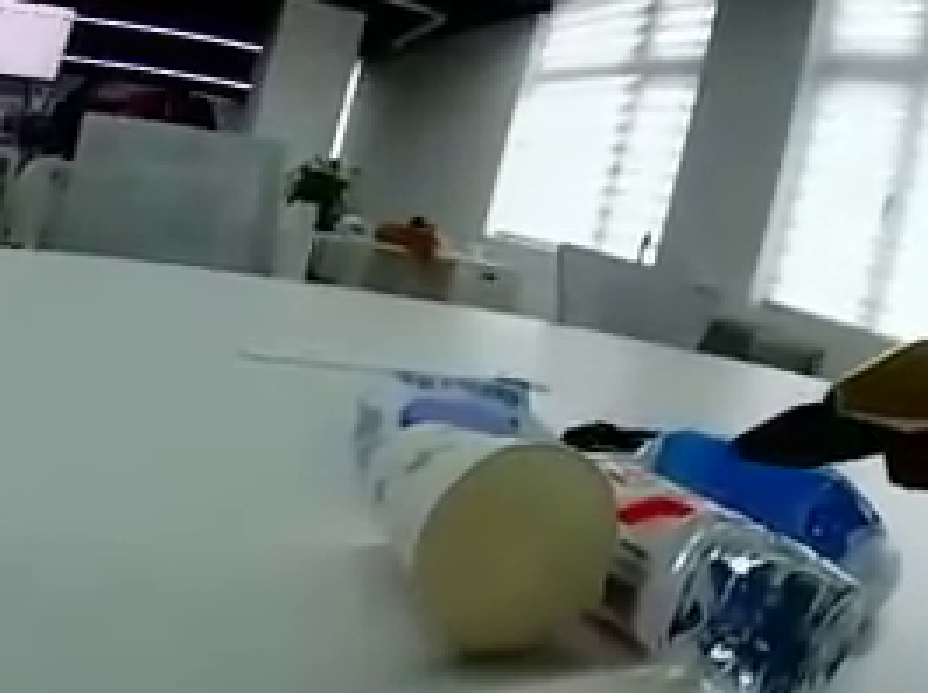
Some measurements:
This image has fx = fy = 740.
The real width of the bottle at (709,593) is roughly 5.8 cm.
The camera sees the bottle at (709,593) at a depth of 24.5 cm.
